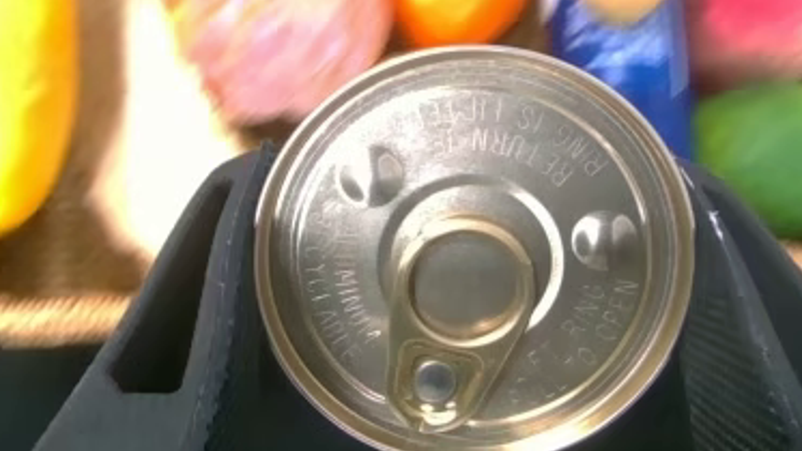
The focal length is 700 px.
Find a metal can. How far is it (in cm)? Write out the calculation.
Location: (474, 254)
Edges: (256, 257), (691, 257)
Size in the image = 691 - 256 = 435 px
Real size ≈ 6.6 cm
Distance = focal length * real size / size in the image = 700 * 6.6 / 435 = 10.6 cm
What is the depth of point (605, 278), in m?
0.105
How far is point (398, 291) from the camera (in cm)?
10.2
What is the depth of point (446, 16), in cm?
25.0
